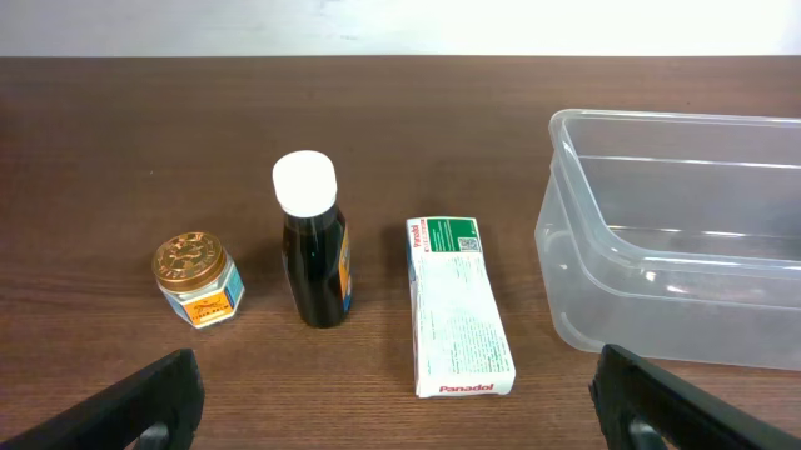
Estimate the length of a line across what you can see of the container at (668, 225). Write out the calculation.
Real size ≈ 15.7 cm
Edges: (665, 357), (676, 114)
Size in the image = √((676 − 665)² + (357 − 114)²) = 243 px
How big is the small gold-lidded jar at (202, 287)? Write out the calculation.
Real size ≈ 5.8 cm
Edges: (180, 235), (216, 321)
Size in the image = √((216 − 180)² + (321 − 235)²) = 93 px
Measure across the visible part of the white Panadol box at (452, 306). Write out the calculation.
Real size ≈ 4.9 cm
Edges: (412, 309), (494, 304)
Size in the image = √((494 − 412)² + (309 − 304)²) = 82 px
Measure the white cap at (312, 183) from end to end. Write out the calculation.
Real size ≈ 2.9 cm
Edges: (274, 183), (336, 183)
Size in the image = 336 − 274 = 62 px
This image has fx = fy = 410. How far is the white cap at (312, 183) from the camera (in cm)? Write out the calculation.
Depth = focal length × real size ÷ size in the image = 410 × 2.9 ÷ 62 = 19.2 cm
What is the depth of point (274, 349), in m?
0.250
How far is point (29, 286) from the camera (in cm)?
28.2
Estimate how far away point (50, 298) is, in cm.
27.5
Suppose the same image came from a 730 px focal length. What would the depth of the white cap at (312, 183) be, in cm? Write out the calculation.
Depth = focal length × real size ÷ size in the image = 730 × 2.9 ÷ 62 = 34.1 cm
